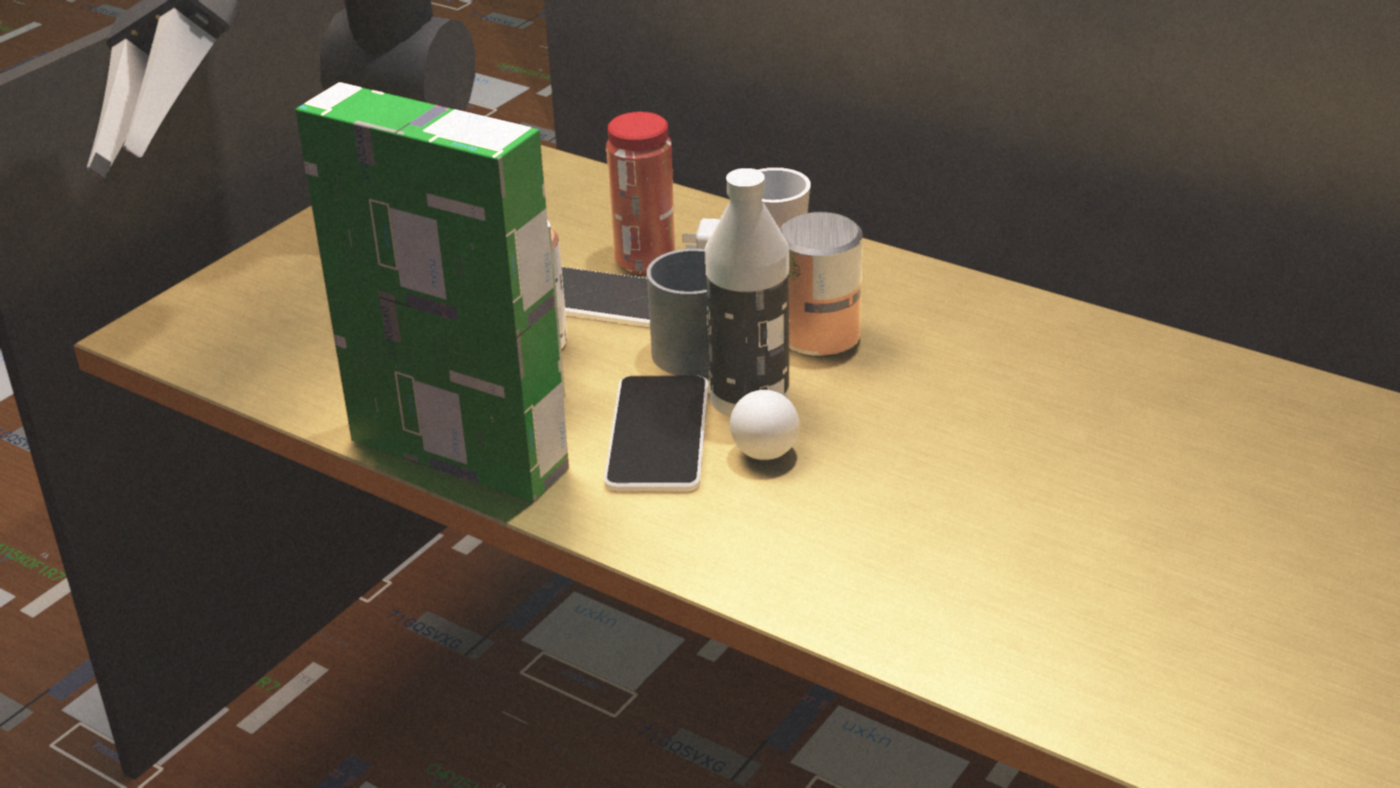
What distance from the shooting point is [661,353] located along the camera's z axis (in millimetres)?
1630

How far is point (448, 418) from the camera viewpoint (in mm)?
1484

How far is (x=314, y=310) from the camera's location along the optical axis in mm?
1743

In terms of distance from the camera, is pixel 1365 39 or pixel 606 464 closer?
pixel 606 464

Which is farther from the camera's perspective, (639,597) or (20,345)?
(20,345)

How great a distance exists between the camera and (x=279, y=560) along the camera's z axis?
217.6 centimetres

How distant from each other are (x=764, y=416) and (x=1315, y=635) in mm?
449

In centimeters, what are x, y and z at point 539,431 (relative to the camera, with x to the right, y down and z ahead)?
(-12.7, 3.0, 146.2)

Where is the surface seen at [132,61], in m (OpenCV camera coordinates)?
(-0.447, -0.262, 1.460)

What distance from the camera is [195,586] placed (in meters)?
2.068

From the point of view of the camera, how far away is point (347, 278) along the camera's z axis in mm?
1460

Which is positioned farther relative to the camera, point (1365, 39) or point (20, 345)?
point (20, 345)

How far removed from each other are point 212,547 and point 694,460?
2.586 ft

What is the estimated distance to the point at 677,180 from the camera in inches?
85.86

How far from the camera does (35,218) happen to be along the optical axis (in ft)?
5.692

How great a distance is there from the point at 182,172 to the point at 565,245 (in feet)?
1.310

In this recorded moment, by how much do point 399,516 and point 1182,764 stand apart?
1.325m
